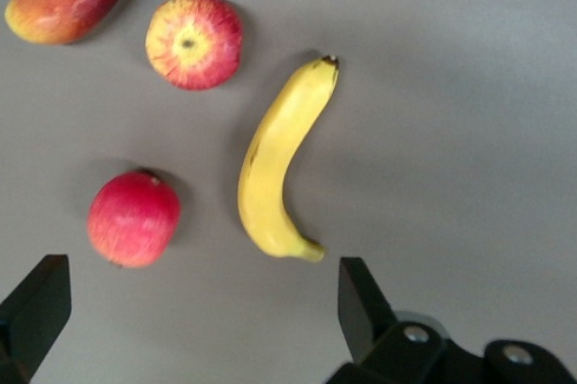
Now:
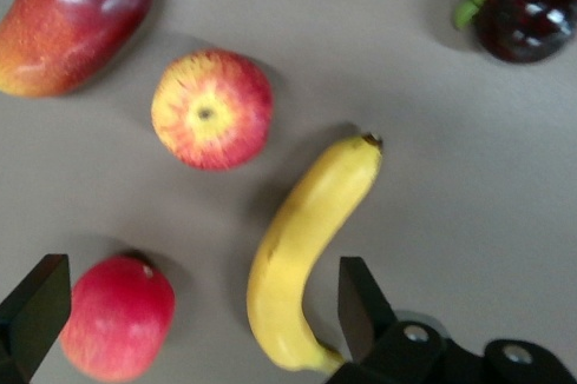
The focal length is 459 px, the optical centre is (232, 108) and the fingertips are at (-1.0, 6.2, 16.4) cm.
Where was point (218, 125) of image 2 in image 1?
[198, 52]
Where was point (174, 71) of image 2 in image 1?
[160, 11]
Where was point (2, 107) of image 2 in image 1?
[27, 53]
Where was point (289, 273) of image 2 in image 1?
[269, 174]
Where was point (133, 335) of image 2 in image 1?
[147, 226]
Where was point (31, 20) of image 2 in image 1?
out of view
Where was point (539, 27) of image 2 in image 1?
out of view
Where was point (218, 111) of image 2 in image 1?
[197, 40]
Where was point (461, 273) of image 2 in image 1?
[416, 172]
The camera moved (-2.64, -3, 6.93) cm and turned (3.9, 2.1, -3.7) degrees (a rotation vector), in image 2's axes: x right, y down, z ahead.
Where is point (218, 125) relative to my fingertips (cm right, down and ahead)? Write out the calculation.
In image 1: (198, 52)
Lens distortion: small
Without the rotation = (198, 52) rotated by (-3.9, -2.1, 3.7) degrees = (184, 81)
Disparity in y = 81 - 125 = -44 px
Pixels from centre = 81 - 108 = -27 px
Depth = (focal length * move down - pixels from centre * move ahead) / disparity = (459 * (-3) - (-27) * 6.93) / (-44) = (-1377 - (-187.11)) / (-44) = -1189.89 / (-44) = 27.0 cm
Right of the camera = (x - centre x) * depth / focal length = (218 - 232) * 27.0 / 459 = -0.8 cm
Down from the camera = (y - centre y) * depth / focal length = (125 - 108) * 27.0 / 459 = 1.0 cm
From the fingertips = (right, down, depth) - fingertips = (-0.8, 1.0, 27.0) - (-1.0, 6.2, 16.4) = (0.2, -5.2, 10.6) cm
Is that point where the fingertips would close? no
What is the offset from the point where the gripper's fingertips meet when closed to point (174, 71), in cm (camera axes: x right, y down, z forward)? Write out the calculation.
In image 1: (160, 11)
Lens distortion: small
Without the rotation = (160, 11) rotated by (-3.9, -2.1, 3.7) degrees = (149, 38)
Disparity in y = 38 - 71 = -33 px
Pixels from centre = 38 - 108 = -70 px
Depth = (focal length * move down - pixels from centre * move ahead) / disparity = (459 * (-3) - (-70) * 6.93) / (-33) = (-1377 - (-485.1)) / (-33) = -891.9 / (-33) = 27.0 cm
Right of the camera = (x - centre x) * depth / focal length = (174 - 232) * 27.0 / 459 = -3.4 cm
Down from the camera = (y - centre y) * depth / focal length = (71 - 108) * 27.0 / 459 = -2.2 cm
From the fingertips = (right, down, depth) - fingertips = (-3.4, -2.2, 27.0) - (-1.0, 6.2, 16.4) = (-2.4, -8.4, 10.6) cm
Is that point where the fingertips would close? no
